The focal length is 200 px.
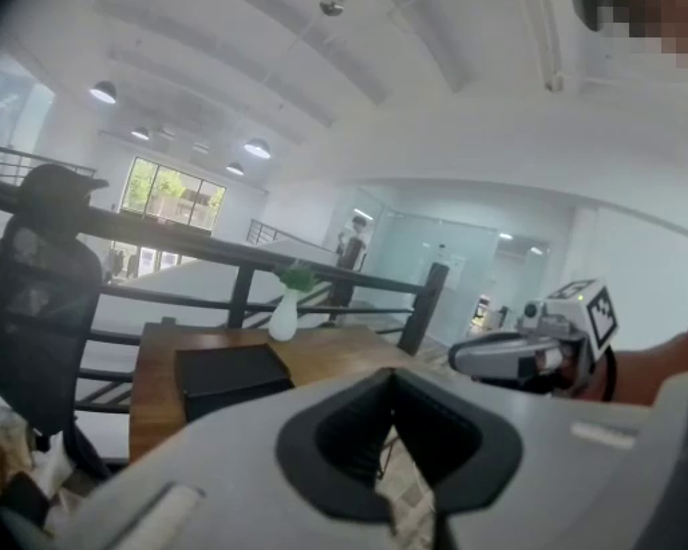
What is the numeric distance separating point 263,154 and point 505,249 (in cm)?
508.6

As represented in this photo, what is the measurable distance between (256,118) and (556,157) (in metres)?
5.85

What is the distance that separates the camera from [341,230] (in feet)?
13.17

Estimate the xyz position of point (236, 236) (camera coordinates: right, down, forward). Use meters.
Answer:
(-3.760, -1.308, 6.758)

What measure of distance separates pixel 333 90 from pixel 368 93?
2.343 ft

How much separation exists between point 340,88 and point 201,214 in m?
5.60

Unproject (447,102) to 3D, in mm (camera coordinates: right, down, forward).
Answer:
(1287, -2359, 1962)

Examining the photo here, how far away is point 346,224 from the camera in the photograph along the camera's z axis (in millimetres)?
4115

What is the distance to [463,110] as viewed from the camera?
1768 mm

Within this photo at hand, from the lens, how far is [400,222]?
4.59m

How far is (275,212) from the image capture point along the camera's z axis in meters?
5.84

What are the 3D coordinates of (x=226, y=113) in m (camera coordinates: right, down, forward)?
(-3.033, -3.852, 3.936)

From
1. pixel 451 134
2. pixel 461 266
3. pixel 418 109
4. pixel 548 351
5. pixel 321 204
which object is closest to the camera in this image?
pixel 548 351

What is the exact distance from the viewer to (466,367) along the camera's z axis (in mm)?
154

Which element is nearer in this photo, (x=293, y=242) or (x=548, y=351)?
(x=548, y=351)

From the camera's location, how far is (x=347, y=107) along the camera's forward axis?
3332 mm

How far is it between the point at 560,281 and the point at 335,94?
16.478ft

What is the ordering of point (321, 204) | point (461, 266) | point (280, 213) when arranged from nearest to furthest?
point (461, 266)
point (321, 204)
point (280, 213)

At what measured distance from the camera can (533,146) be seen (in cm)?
116.3

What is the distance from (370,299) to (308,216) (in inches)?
93.20

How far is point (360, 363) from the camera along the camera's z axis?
75.7cm

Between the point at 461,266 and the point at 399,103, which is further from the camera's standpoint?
the point at 461,266

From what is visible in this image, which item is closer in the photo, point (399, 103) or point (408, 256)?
point (399, 103)
